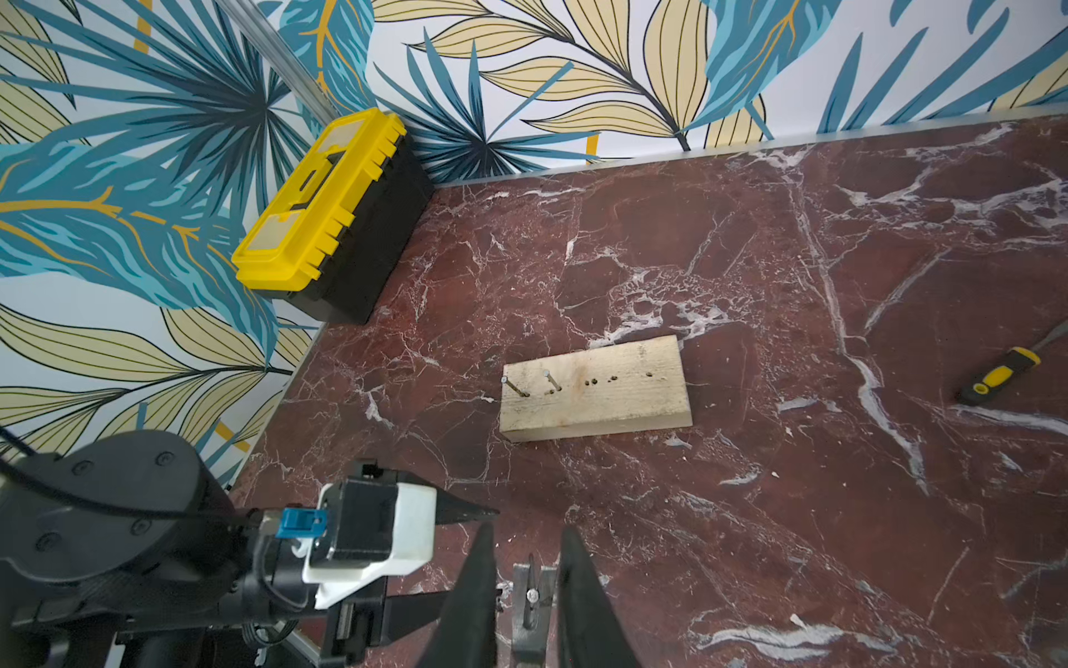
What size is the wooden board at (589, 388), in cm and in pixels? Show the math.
Actual size ≈ 19.9 cm
Opposite edges: (502, 397), (684, 380)
Apparent size = √((684 − 502)² + (397 − 380)²) = 183 px
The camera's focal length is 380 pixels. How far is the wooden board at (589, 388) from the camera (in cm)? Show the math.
Distance from the camera = focal length × actual size ÷ apparent size = 380 × 19.9 ÷ 183 = 41.3 cm
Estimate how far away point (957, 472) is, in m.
0.293
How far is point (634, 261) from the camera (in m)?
0.511
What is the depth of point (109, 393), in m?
0.547
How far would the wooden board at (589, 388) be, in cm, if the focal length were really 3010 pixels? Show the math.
Distance from the camera = focal length × actual size ÷ apparent size = 3010 × 19.9 ÷ 183 = 327.3 cm
